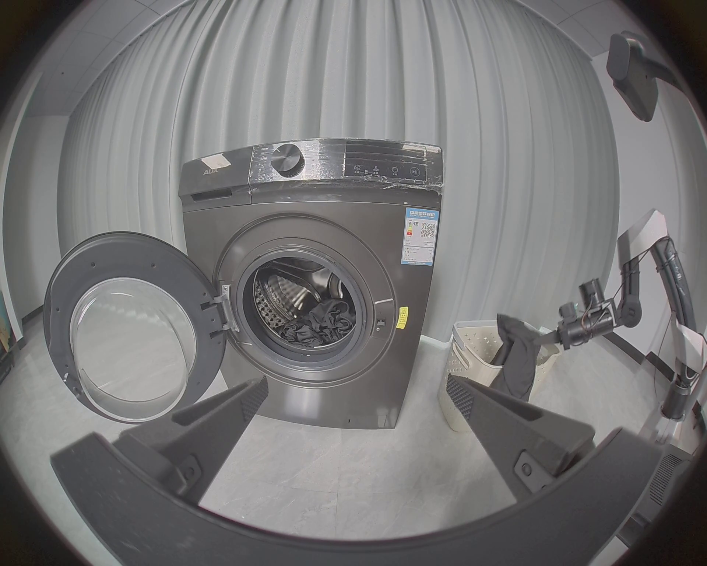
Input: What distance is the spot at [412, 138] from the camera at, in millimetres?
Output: 764
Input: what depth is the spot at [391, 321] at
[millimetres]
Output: 428
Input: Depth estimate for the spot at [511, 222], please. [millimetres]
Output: 848
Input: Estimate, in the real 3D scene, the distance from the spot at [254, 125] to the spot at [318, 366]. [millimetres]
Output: 1085
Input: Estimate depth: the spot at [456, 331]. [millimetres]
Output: 594
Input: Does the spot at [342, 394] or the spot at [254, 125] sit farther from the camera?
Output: spot at [254, 125]
